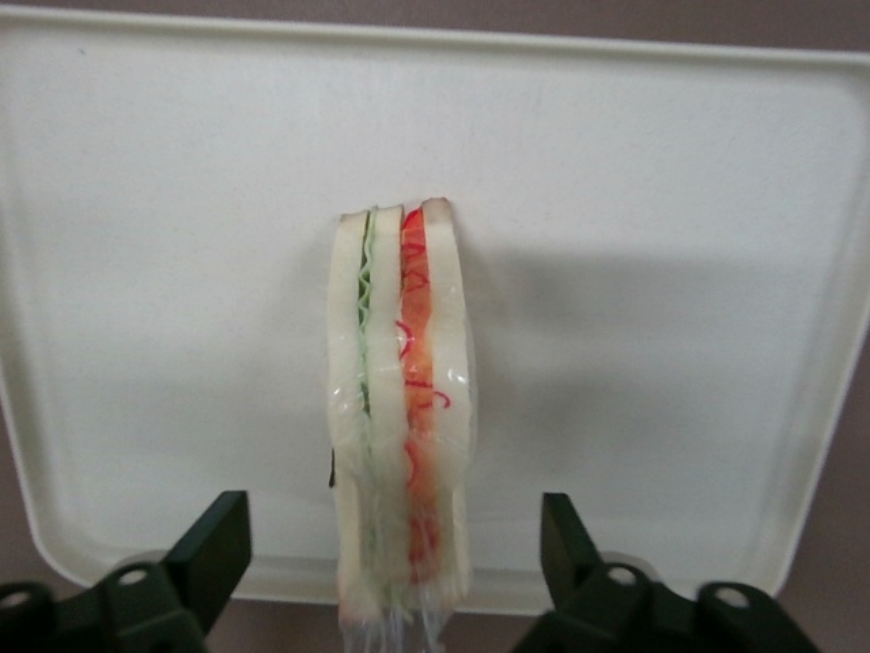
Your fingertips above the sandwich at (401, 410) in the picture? No.
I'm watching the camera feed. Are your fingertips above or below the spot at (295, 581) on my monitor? Above.
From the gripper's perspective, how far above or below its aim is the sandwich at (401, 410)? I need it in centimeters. 3.0 cm up.
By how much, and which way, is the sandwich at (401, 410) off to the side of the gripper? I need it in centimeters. 0.1 cm to the right.
